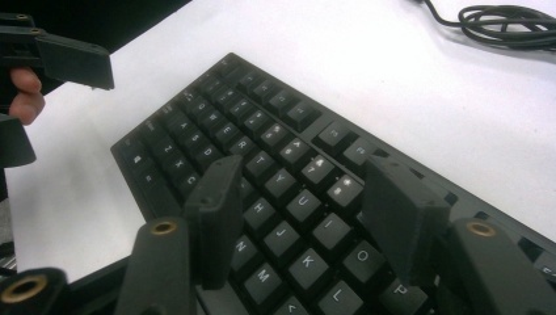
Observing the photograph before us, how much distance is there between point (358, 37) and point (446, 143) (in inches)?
4.76

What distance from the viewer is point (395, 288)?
107mm

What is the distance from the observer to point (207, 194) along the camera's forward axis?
7.4 cm

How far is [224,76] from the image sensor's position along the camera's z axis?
228 millimetres

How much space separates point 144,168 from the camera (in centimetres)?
19.4

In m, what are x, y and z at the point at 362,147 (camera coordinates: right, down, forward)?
(0.045, -0.006, 0.148)

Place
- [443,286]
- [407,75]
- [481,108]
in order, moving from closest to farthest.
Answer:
[443,286]
[481,108]
[407,75]

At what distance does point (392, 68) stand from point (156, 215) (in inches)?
7.31

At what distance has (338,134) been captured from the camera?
0.518 ft

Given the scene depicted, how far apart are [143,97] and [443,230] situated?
0.905ft

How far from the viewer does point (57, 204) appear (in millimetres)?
224

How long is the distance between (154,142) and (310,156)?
118 mm

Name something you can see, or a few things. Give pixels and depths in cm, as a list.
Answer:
- keyboard (262, 138): 17.3 cm

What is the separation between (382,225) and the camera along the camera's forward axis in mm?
88

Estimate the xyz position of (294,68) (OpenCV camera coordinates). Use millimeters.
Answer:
(14, -73, 232)

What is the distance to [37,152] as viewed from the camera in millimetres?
272

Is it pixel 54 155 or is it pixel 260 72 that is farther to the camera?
pixel 54 155

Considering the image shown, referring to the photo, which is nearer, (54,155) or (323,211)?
(323,211)
